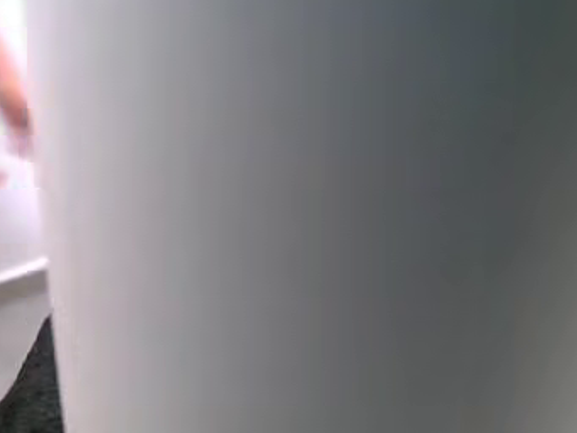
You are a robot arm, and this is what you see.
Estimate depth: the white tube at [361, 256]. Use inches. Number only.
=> 2
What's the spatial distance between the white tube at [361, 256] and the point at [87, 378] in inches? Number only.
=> 1
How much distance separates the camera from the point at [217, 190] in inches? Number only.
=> 2
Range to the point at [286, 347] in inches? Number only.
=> 2
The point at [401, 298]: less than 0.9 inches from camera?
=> no
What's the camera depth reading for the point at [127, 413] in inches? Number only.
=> 2
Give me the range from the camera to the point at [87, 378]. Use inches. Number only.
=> 2
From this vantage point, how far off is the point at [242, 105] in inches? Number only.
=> 2
